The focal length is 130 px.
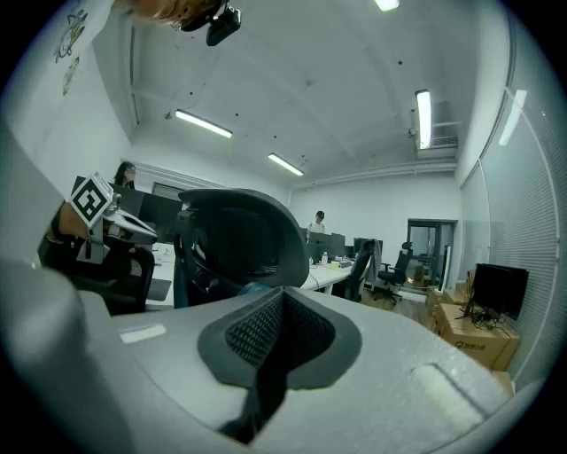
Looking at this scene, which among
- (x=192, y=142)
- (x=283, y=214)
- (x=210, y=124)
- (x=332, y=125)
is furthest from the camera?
(x=192, y=142)

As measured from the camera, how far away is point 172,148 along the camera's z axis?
245.4 cm

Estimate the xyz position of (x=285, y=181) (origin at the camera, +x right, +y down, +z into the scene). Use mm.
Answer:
(56, -1471, 4547)

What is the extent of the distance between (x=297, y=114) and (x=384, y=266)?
11.547 ft

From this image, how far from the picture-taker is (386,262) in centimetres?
241.7

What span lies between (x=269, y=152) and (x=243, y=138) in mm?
862

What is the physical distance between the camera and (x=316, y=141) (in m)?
2.76

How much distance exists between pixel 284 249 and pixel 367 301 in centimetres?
273.2

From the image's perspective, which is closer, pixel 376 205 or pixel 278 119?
pixel 278 119

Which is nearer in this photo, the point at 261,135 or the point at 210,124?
the point at 210,124

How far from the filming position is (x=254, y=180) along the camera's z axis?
3.90 meters

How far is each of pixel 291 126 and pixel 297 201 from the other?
2.46 m

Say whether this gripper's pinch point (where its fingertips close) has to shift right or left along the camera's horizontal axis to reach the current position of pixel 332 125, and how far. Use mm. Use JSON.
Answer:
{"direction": "right", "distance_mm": 959}

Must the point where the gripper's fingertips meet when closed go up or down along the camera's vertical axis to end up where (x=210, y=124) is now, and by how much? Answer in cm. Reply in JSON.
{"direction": "up", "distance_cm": 180.9}

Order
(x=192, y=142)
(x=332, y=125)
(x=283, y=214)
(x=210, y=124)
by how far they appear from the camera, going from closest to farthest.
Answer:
(x=283, y=214) < (x=210, y=124) < (x=332, y=125) < (x=192, y=142)

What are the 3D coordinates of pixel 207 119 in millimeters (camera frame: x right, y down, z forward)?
(-1640, -2242, 2219)

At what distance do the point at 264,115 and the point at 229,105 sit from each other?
27.81 inches

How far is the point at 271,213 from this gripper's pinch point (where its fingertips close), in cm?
9.5

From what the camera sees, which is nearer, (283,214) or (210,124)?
(283,214)

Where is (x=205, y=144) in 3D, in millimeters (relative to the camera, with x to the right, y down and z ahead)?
(-2027, -2017, 2864)

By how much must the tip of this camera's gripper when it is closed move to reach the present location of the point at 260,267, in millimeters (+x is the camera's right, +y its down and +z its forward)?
(-32, 17, 101)

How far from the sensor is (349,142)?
2.54 meters

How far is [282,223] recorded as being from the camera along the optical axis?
18.1 cm

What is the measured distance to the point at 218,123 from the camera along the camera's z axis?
2.40 meters

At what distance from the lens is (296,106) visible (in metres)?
1.95

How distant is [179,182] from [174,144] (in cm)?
98.5

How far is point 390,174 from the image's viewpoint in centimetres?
247.0
